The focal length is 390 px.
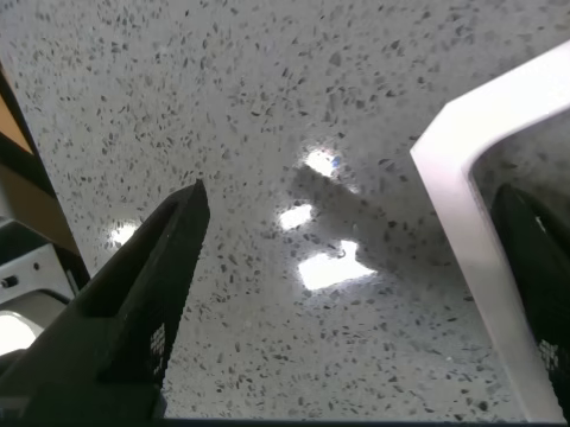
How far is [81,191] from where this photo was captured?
21.4 cm

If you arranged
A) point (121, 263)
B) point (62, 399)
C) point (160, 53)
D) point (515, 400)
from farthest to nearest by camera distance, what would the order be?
point (160, 53)
point (515, 400)
point (121, 263)
point (62, 399)

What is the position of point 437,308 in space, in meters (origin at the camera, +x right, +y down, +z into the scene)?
(0.058, 0.036, 0.141)

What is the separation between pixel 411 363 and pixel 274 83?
0.125 metres

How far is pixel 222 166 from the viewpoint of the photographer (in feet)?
0.566

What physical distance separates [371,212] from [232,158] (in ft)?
0.212

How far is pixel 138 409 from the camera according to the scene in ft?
0.209

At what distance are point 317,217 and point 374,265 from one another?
30 millimetres

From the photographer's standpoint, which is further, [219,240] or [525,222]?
[219,240]

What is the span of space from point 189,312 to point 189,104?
100 millimetres

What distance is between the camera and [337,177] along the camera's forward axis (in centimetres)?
15.0

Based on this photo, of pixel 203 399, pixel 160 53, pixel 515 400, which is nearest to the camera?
pixel 515 400

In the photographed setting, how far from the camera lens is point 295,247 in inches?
6.45

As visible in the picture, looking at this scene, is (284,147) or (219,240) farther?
(219,240)

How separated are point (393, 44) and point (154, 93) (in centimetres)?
10.9

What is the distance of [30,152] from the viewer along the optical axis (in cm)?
31.9

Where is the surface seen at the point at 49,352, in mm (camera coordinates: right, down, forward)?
(-42, 25, 72)

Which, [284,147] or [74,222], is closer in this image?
[284,147]

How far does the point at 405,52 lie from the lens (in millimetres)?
131

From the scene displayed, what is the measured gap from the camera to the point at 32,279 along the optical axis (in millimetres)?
317

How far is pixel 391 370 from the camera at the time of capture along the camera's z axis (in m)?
0.154

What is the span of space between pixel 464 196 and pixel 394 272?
0.054 m

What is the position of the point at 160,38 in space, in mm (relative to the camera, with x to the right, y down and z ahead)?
(-54, -77, 175)
